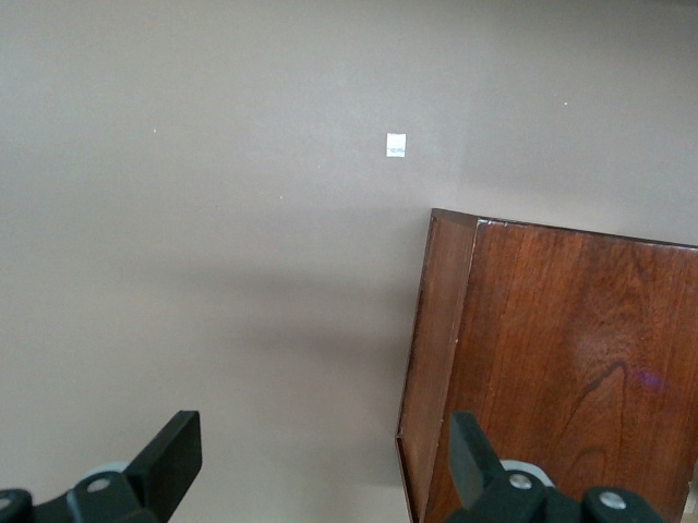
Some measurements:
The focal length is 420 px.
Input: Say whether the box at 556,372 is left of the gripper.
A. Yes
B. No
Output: B
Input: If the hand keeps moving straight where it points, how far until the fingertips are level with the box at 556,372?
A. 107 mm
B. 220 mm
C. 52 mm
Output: B
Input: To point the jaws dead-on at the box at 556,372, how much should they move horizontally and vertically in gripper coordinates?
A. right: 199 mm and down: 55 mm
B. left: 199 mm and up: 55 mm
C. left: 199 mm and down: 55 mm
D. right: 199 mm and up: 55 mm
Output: A
